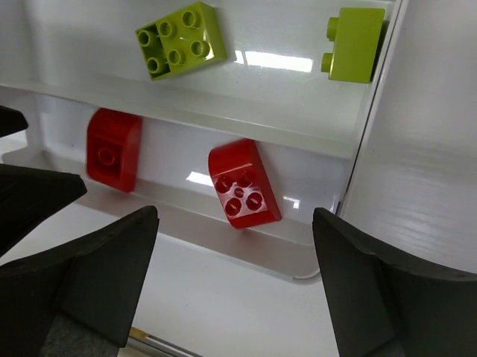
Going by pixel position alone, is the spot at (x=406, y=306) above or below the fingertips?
below
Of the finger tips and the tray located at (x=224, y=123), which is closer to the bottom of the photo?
the finger tips
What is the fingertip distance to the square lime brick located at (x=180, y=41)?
10.6 centimetres
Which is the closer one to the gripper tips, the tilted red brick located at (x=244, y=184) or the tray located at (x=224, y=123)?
the tilted red brick
